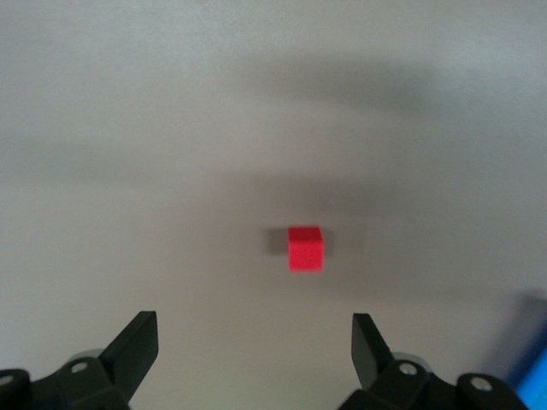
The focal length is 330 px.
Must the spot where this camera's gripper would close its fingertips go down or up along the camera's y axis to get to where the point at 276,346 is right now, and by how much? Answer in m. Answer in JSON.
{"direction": "down", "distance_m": 0.118}

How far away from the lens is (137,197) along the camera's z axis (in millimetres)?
343

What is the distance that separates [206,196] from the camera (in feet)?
1.126

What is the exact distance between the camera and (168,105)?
304 mm

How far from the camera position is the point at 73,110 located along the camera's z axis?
1.003 ft

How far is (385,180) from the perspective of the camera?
335 mm

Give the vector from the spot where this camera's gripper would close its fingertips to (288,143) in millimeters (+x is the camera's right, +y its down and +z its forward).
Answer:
(22, -125, 155)

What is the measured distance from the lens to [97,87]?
0.974 feet

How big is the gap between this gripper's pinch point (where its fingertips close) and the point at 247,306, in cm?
24.8

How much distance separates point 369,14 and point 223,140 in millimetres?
166

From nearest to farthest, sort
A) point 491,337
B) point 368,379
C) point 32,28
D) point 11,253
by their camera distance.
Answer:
point 368,379
point 32,28
point 11,253
point 491,337

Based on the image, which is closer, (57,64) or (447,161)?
(57,64)

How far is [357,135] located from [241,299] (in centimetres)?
23.1

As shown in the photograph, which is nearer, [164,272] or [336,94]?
[336,94]

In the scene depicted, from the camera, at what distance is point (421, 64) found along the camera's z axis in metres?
0.288

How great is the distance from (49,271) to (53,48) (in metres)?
0.244

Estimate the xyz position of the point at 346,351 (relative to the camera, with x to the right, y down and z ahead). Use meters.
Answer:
(0.093, 0.189, 0.435)

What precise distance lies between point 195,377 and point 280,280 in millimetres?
204

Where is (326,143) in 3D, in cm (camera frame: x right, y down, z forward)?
(4.9, -6.3, 31.9)

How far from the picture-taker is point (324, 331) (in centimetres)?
42.1

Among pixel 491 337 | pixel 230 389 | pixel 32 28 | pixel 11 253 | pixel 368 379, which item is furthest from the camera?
pixel 230 389

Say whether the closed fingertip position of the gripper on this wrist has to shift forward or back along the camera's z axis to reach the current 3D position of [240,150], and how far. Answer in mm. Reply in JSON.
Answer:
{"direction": "forward", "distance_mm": 158}

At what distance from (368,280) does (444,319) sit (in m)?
0.118

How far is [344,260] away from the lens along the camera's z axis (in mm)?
376

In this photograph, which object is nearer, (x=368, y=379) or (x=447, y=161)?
(x=368, y=379)

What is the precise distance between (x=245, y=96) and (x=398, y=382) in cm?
26.2

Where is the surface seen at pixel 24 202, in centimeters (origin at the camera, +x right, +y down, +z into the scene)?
(-26.5, -0.7, 34.5)
